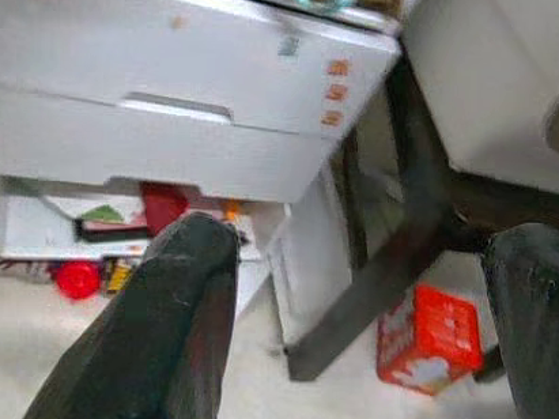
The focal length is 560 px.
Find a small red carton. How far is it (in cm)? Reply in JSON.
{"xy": [427, 336], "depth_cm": 81.6}
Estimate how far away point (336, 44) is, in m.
0.53
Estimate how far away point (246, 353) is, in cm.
81.3
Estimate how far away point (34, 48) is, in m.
0.49
